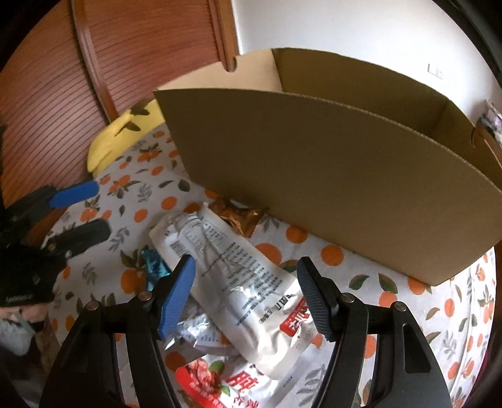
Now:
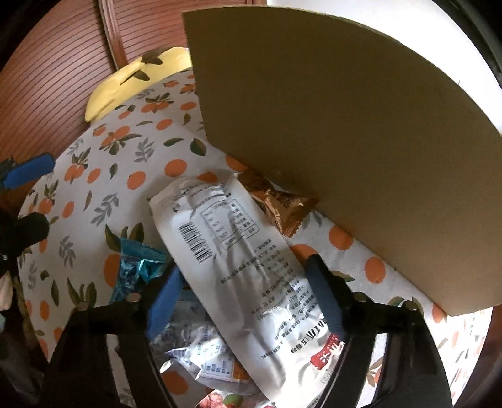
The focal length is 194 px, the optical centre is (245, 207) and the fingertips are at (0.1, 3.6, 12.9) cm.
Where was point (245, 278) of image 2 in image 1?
[216, 269]
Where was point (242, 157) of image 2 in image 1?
[215, 188]
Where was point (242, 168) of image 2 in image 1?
[216, 196]
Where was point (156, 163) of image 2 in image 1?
[154, 201]
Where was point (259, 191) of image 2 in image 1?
[224, 211]
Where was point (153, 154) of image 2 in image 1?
[151, 195]
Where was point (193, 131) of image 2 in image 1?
[180, 173]
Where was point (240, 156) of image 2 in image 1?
[214, 188]
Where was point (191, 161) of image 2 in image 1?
[180, 196]
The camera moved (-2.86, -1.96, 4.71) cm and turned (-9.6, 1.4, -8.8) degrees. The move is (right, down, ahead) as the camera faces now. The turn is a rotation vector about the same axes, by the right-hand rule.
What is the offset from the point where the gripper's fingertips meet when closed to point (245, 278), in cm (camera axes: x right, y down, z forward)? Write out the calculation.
In image 1: (216, 269)
Lens distortion: small
Corrected for the turn = (216, 269) rotated by (9.6, -1.4, 8.8) degrees = (206, 230)
Disparity in y = 230 - 278 = -48 px
Pixels from centre = 230 - 207 = 23 px
Depth = (focal length * move down - pixels from centre * move ahead) / disparity = (194 * (-1.96) - 23 * 4.71) / (-48) = (-380.24 - 108.33) / (-48) = -488.57 / (-48) = 10.2 cm
Right of the camera ≈ 0.0 cm
Down from the camera ≈ 3.9 cm
Offset = (right, down, depth) - fingertips = (0.0, 3.9, 10.2) - (0.1, 3.6, 12.9) = (-0.1, 0.3, -2.7) cm
Between the fingers? maybe
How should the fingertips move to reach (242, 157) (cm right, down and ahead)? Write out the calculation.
In image 1: (215, 188)
Lens distortion: small
Corrected for the turn = (215, 188) rotated by (9.6, -1.4, 8.8) degrees = (215, 149)
Disparity in x = 215 - 242 = -27 px
Pixels from centre = 215 - 245 = -30 px
Depth = (focal length * move right - pixels from centre * move ahead) / disparity = (194 * (-2.86) - (-30) * 4.71) / (-27) = (-554.84 - (-141.3)) / (-27) = -413.54 / (-27) = 15.3 cm
Right of the camera ≈ -0.3 cm
Down from the camera ≈ -4.1 cm
Offset = (right, down, depth) - fingertips = (-0.3, -4.1, 15.3) - (0.1, 3.6, 12.9) = (-0.4, -7.7, 2.4) cm
Between the fingers? no
